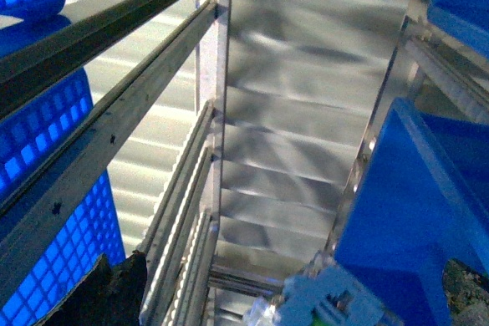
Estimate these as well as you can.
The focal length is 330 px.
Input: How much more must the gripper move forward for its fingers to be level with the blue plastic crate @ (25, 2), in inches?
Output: I'd say 8 inches.
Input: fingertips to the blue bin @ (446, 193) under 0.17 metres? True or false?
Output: False.
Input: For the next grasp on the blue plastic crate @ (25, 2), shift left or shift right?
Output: I'd say left.
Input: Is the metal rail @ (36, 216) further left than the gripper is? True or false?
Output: True.
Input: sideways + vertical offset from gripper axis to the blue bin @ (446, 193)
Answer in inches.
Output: Go 5 inches right and 3 inches down.
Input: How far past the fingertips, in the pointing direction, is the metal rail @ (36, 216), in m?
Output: 0.11 metres along the approach axis.
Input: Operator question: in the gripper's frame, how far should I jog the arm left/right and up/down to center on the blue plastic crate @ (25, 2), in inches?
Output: Go 7 inches left and 3 inches up.
